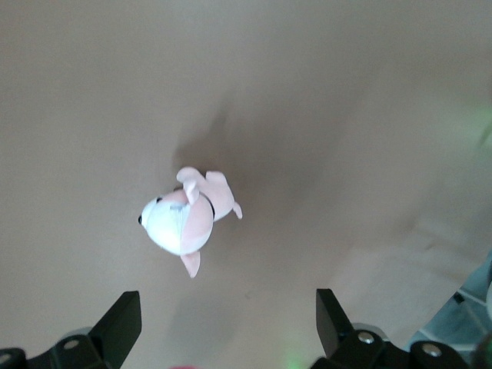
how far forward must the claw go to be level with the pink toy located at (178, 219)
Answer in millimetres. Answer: 277 millimetres
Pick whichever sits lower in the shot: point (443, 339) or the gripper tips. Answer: point (443, 339)
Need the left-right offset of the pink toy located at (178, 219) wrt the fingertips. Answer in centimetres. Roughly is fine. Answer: left 9 centimetres
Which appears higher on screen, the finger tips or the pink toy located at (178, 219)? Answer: the pink toy located at (178, 219)
